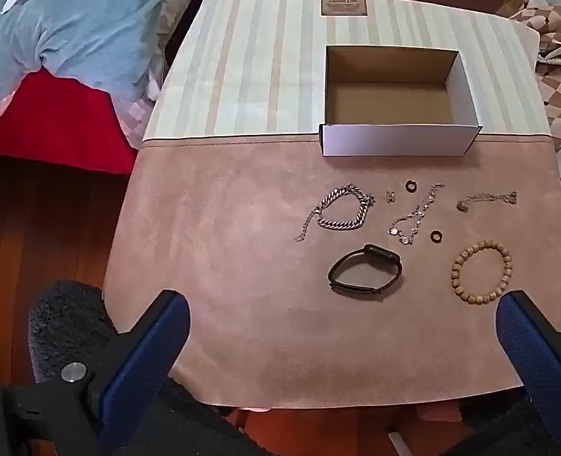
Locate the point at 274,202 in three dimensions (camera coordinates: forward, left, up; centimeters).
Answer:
(43.0, 0.7, 2.9)

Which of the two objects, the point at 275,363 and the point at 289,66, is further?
the point at 289,66

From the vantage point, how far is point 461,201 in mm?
399

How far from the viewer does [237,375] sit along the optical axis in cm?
37.4

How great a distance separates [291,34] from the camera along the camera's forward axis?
0.51 metres

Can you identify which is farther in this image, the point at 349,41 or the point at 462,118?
the point at 349,41

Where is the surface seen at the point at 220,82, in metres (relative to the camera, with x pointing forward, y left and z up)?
(0.496, 0.090, 0.202)

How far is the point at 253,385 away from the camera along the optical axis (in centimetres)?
36.9

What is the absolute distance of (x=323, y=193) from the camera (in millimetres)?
427

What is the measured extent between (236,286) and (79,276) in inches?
28.09

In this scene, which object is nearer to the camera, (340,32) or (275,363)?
(275,363)

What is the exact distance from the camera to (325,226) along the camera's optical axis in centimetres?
41.3

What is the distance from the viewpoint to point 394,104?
0.45 metres

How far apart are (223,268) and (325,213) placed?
0.13 metres

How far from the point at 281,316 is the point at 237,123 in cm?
24.8

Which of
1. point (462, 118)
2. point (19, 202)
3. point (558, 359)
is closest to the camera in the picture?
point (558, 359)

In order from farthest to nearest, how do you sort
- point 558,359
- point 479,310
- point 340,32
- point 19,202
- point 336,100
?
point 19,202
point 340,32
point 336,100
point 479,310
point 558,359

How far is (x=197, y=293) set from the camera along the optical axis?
407 mm

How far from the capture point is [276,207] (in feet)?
1.41

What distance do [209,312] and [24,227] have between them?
36.75 inches

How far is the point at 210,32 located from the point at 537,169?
1.743 feet

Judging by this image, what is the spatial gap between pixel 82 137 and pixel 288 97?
0.47 meters

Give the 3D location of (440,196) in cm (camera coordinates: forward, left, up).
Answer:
(40.8, -18.7, 3.5)
